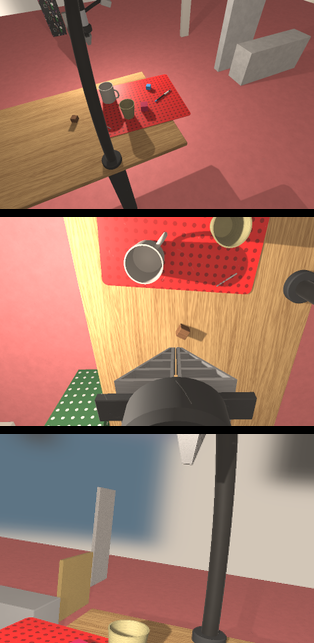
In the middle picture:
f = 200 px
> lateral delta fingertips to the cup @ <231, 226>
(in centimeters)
Right: 13.6 cm
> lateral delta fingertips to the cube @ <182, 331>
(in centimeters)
Right: 2.2 cm
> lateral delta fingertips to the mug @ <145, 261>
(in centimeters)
Left: 7.4 cm
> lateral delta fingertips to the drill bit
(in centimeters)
Right: 14.1 cm
